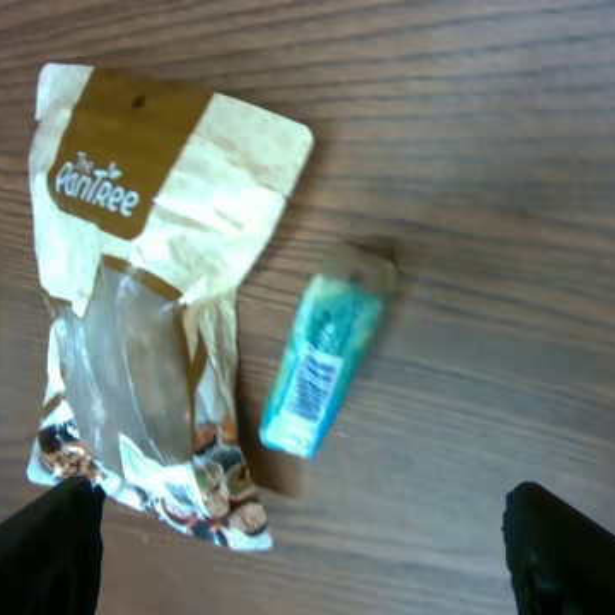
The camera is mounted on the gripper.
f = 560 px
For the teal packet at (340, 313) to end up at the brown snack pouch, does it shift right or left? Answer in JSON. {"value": "left"}
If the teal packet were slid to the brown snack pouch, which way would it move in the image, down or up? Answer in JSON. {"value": "up"}
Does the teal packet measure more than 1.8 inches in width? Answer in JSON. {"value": false}
